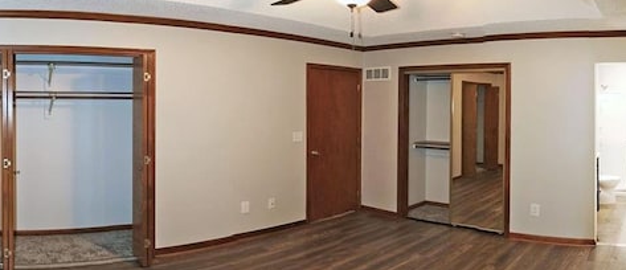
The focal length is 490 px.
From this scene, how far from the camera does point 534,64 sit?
4.97 meters

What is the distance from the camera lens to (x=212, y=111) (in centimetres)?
477

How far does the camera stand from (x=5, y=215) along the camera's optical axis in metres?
3.91

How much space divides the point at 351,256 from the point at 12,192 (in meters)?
2.87

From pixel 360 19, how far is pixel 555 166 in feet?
8.16

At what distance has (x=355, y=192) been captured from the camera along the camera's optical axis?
638 centimetres

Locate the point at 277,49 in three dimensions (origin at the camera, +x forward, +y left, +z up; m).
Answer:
(5.29, 0.38, 0.92)

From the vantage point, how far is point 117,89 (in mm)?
5531

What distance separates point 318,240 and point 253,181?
899 millimetres

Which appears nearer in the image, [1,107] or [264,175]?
[1,107]

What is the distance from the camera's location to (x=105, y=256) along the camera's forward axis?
14.9 ft

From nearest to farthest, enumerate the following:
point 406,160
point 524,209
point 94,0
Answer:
point 94,0
point 524,209
point 406,160

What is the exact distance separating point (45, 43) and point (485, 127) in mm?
5255

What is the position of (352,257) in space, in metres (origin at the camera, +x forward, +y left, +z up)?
(4.50, -0.36, -1.11)

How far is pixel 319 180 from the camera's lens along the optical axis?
5.85m

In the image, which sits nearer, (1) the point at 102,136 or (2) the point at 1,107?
(2) the point at 1,107

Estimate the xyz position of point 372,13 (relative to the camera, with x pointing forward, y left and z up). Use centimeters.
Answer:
(497, -61, 124)

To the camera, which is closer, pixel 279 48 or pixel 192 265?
pixel 192 265

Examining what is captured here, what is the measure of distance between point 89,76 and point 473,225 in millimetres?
4580

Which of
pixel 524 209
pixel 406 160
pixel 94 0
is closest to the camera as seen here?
pixel 94 0

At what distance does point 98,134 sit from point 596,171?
5.28 metres

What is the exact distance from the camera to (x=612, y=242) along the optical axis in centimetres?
491

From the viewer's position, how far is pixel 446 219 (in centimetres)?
590
